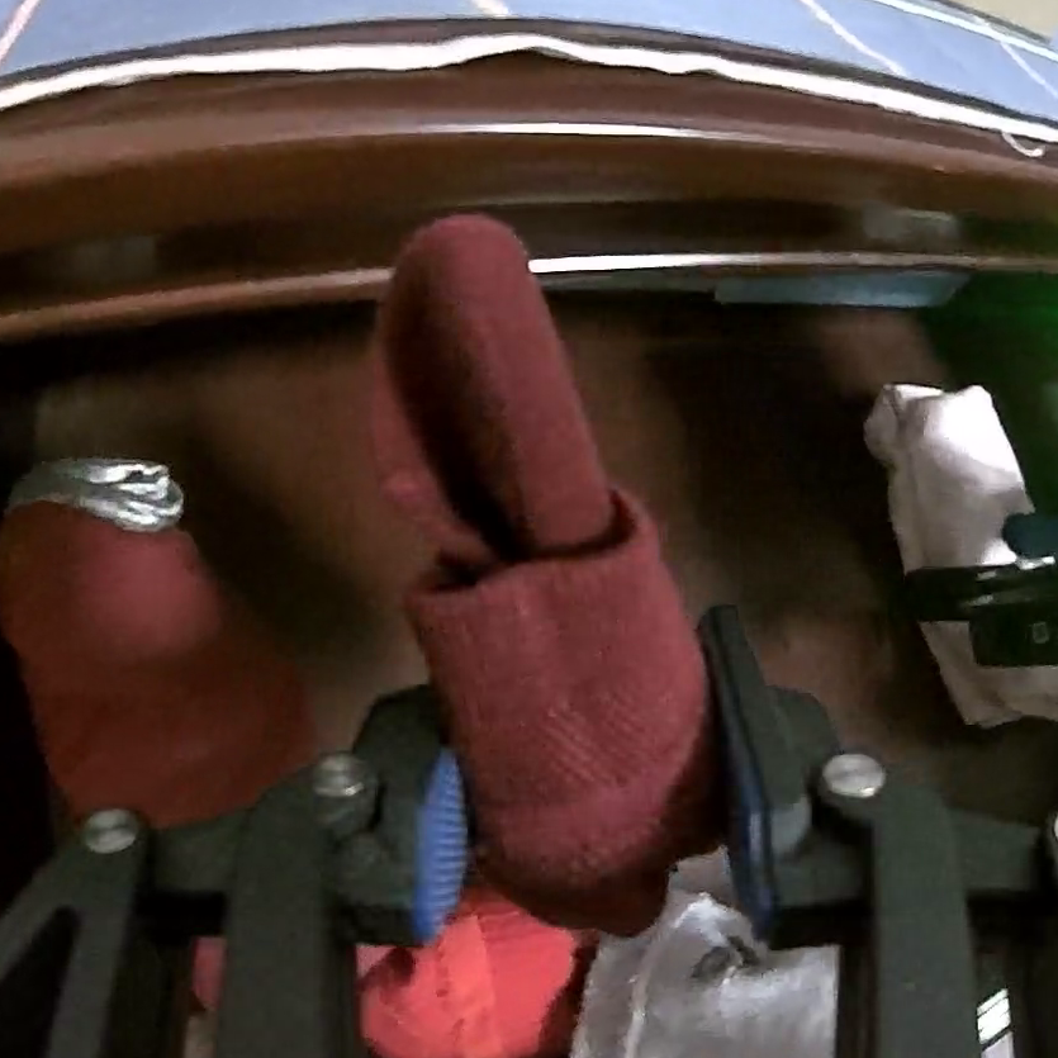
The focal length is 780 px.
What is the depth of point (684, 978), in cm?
11.8
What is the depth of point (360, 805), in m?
0.07
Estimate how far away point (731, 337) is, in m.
0.27
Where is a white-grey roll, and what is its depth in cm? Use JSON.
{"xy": [697, 1002], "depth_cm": 11.2}
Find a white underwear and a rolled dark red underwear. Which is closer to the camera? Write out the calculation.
White underwear: pixel (950, 483), depth: about 24.7 cm
Rolled dark red underwear: pixel (520, 534), depth: about 8.2 cm
Compare the depths: 8.2 < 24.7
Answer: rolled dark red underwear
